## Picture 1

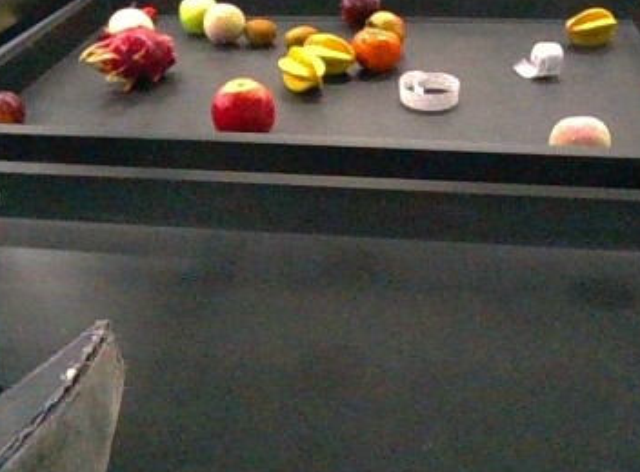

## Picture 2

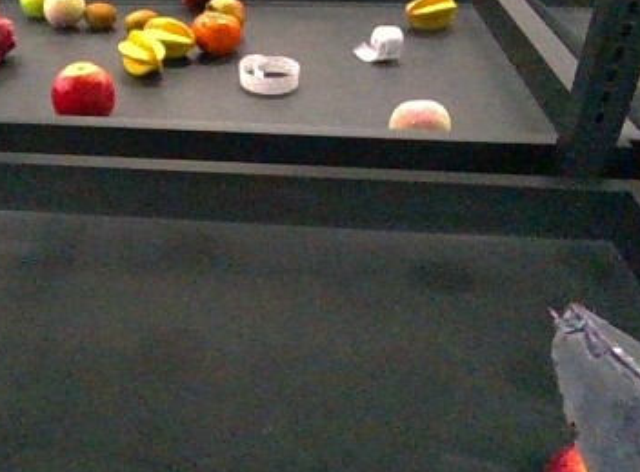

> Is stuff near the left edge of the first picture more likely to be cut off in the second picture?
Yes
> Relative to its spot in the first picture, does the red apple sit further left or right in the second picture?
Left
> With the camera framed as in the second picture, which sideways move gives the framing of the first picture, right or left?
Left
